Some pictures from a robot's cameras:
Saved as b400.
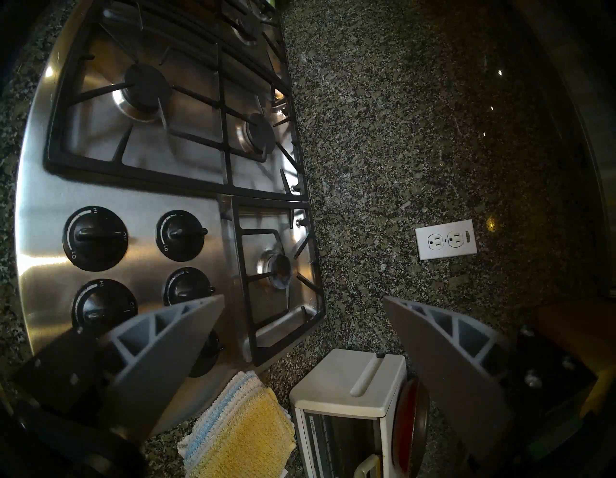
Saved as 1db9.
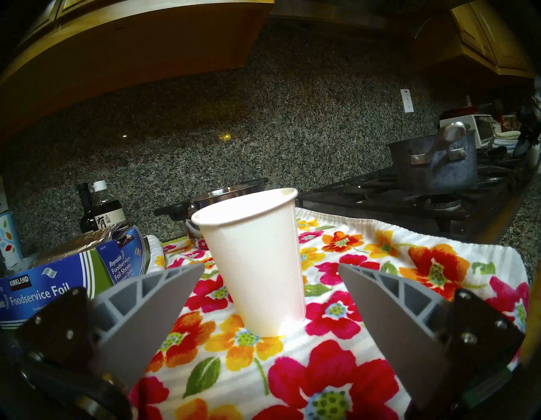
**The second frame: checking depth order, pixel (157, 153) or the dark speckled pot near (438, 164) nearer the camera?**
the dark speckled pot near (438, 164)

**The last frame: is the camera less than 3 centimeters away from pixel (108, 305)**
no

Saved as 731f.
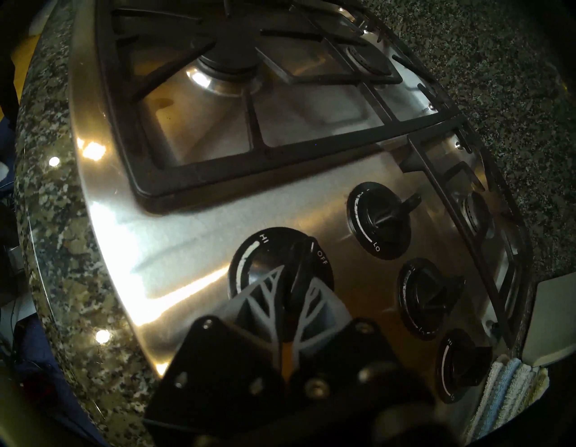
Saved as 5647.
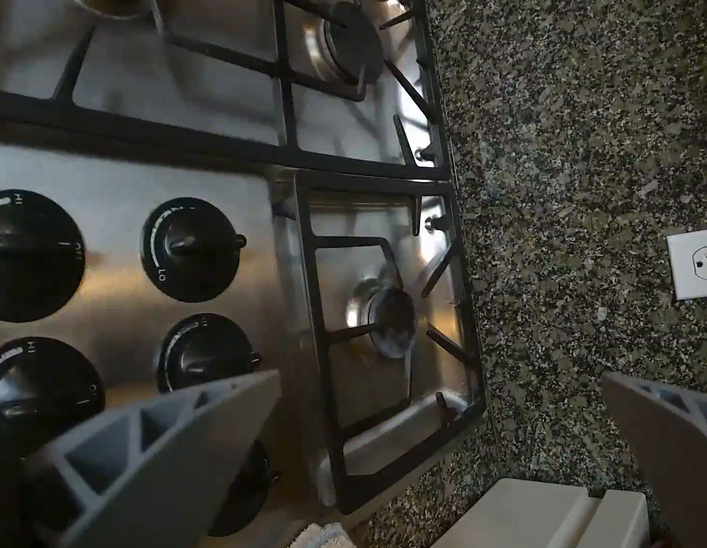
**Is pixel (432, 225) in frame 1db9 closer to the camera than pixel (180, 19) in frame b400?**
yes

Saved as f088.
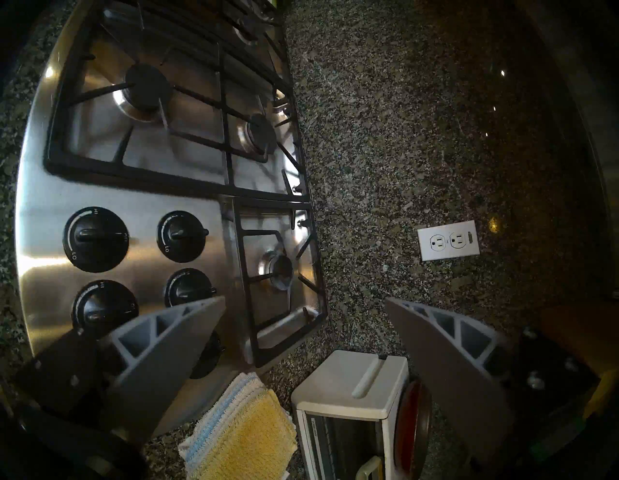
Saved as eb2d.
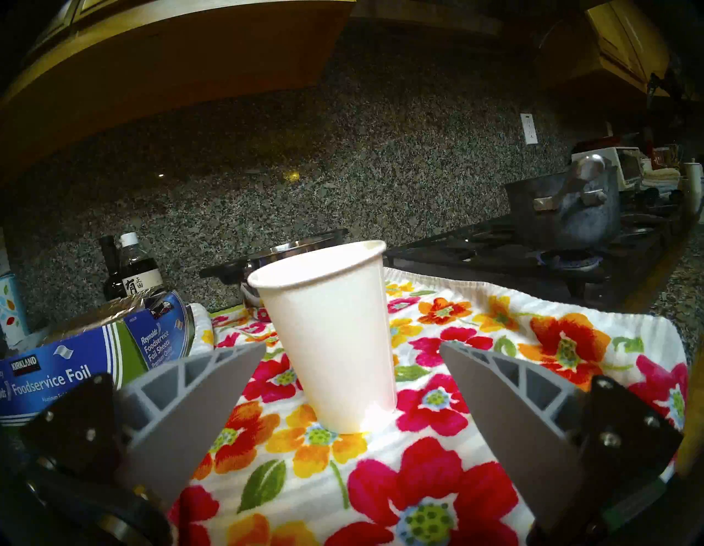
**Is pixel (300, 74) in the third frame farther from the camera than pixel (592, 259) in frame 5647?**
no

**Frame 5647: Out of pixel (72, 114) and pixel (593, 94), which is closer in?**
pixel (72, 114)

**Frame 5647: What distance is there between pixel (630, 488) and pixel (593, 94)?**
45.7 centimeters

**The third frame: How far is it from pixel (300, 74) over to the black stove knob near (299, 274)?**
18.6 centimeters

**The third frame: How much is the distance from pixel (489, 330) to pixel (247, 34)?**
40.8 centimeters

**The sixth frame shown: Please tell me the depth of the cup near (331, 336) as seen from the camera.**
13.5 centimeters

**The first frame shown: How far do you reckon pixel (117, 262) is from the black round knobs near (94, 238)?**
3.5 centimeters

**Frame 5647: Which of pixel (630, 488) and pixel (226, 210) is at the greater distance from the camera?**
pixel (630, 488)

